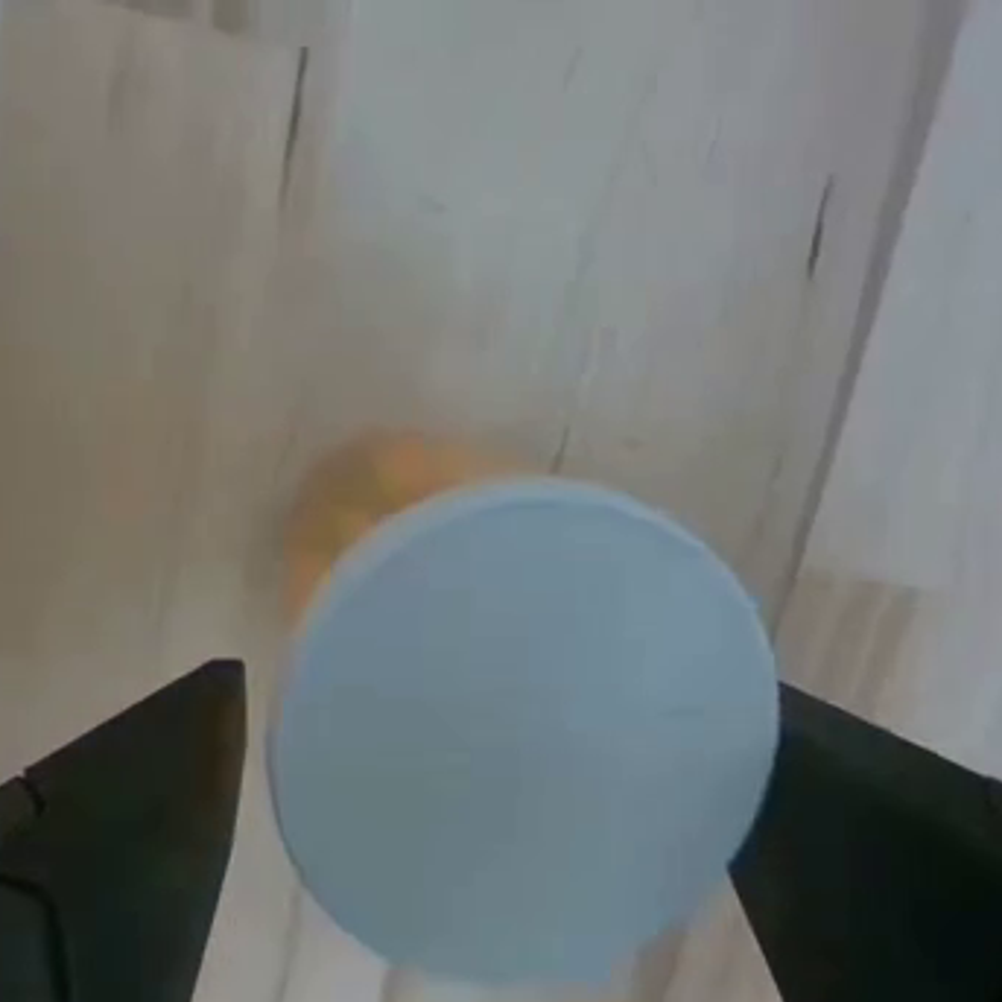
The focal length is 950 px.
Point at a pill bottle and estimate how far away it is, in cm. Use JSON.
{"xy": [524, 725], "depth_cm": 8.0}
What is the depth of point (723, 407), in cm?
14.5
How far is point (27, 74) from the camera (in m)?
0.122
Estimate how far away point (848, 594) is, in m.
0.155
